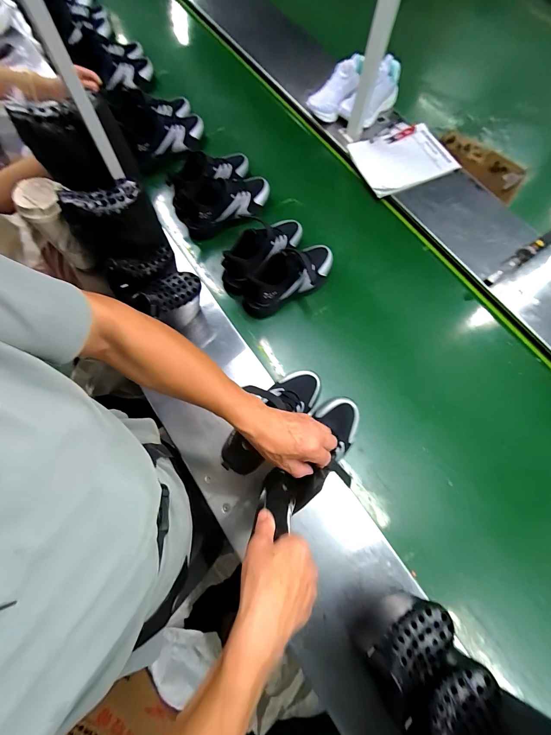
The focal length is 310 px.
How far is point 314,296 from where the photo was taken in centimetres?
75.2

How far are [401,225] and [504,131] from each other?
69.79 inches

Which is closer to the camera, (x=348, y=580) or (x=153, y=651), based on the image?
(x=348, y=580)

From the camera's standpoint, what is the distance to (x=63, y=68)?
0.436m

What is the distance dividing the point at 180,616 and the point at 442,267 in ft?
4.165

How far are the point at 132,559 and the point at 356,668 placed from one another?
1.488 ft

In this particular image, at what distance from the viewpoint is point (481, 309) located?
2.425ft

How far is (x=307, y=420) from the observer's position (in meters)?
0.430

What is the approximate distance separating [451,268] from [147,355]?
0.780m

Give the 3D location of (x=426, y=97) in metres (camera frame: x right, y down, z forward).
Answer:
(0.962, -1.715, 1.942)

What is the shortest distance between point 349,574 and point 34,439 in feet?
1.774

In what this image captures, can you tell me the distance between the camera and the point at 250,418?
1.294 feet

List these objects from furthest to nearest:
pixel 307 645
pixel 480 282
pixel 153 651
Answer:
pixel 153 651 → pixel 480 282 → pixel 307 645

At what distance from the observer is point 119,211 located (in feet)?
1.818

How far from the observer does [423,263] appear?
784mm

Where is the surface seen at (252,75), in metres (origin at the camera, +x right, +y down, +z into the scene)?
(-0.080, -1.010, 1.058)

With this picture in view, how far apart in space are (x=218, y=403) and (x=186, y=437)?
301mm

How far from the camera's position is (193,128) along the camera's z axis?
0.905 metres

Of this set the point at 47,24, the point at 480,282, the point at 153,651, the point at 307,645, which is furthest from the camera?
the point at 153,651

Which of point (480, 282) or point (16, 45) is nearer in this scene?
point (480, 282)

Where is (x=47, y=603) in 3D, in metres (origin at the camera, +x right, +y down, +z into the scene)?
(-0.149, 0.154, 0.199)

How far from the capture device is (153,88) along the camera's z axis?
99.1 centimetres
